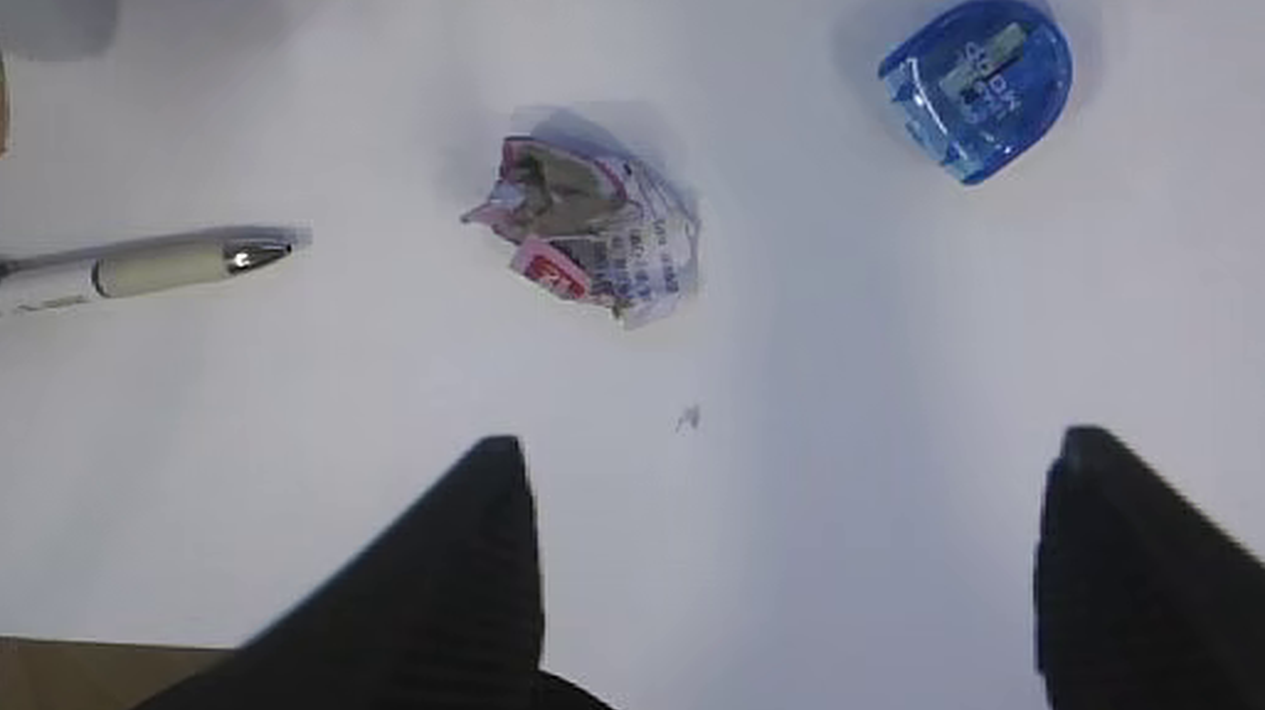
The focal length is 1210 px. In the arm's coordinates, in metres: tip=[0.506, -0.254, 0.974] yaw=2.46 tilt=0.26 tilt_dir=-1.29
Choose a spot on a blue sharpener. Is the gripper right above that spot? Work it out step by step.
Blue sharpener: pixel (982, 82)
Spot straight below the gripper: (919, 128)
Offset right in the picture: about 0.013 m
Offset up in the picture: about 0.011 m
Picture right, in the arm's axes = (cos(yaw), sin(yaw)) = (cos(2.46), sin(2.46)) = (-0.777, 0.630)
Picture up, in the arm's axes = (-sin(yaw), cos(yaw)) = (-0.630, -0.777)
Move = offset right * picture right + offset up * picture up = 0.013 * (-0.777, 0.630) + 0.011 * (-0.630, -0.777) = (-0.017, 0.000) m
New position = tip + move = (0.506, -0.254) + (-0.017, 0.000) = (0.489, -0.254) m
Length of the move = sqrt((-0.017)^2 + 0.000^2) = 0.017 m
Lined up (within 0.02 m)? 0.017 < 0.02, so yes
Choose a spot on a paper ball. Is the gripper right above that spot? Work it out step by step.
Paper ball: pixel (585, 225)
Spot straight below the gripper: (919, 128)
Offset right in the picture: about -0.079 m
Offset up in the picture: about -0.026 m
Picture right, in the arm's axes = (cos(yaw), sin(yaw)) = (cos(2.46), sin(2.46)) = (-0.777, 0.630)
Picture up, in the arm's axes = (-sin(yaw), cos(yaw)) = (-0.630, -0.777)
Move = offset right * picture right + offset up * picture up = -0.079 * (-0.777, 0.630) + (-0.026) * (-0.630, -0.777) = (0.078, -0.030) m
New position = tip + move = (0.506, -0.254) + (0.078, -0.030) = (0.584, -0.284) m
Length of the move = sqrt(0.078^2 + (-0.030)^2) = 0.084 m
Lined up (within 0.02 m)? 0.084 >= 0.02, so no
